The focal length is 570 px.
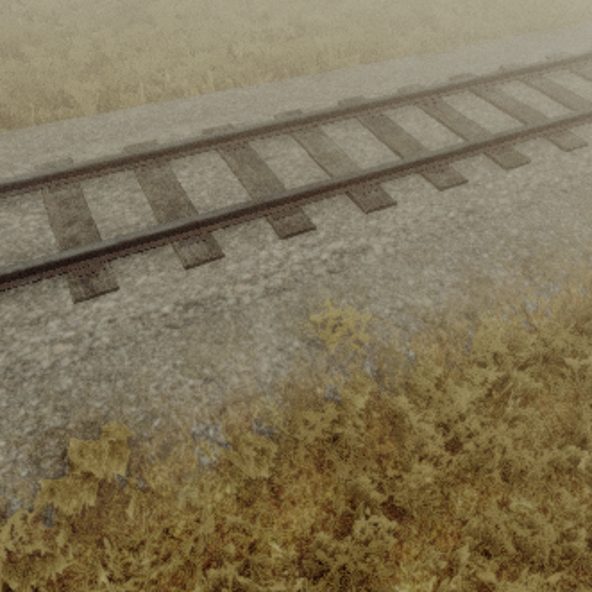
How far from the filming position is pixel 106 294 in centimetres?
557

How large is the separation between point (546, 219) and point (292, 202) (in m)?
3.08

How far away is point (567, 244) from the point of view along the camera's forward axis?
655 cm

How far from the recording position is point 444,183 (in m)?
6.92

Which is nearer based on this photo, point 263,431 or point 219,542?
point 219,542

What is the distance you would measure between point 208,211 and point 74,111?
4.17 metres

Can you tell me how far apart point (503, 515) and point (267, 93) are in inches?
269

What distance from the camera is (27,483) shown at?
14.9ft

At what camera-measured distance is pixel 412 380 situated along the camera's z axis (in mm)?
5525

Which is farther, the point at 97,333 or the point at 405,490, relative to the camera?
the point at 97,333

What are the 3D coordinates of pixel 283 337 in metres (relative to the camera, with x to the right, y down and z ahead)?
(-0.11, 0.35, 5.48)

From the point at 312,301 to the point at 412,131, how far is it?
3.51m

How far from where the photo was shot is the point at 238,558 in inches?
186

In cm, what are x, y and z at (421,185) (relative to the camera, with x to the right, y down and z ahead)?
(156, -140, 697)

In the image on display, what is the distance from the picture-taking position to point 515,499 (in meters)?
5.08

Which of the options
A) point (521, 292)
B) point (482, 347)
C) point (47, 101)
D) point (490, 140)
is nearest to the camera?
point (482, 347)

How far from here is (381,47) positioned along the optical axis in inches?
414

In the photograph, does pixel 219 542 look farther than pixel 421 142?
No

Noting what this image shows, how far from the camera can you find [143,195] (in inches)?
262

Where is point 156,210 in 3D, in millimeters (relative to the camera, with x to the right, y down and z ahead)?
(-1570, -992, 6395)

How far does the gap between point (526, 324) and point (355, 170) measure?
269cm

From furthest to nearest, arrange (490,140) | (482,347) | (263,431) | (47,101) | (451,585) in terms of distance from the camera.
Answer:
(47,101) → (490,140) → (482,347) → (263,431) → (451,585)

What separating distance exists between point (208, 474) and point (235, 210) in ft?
8.76
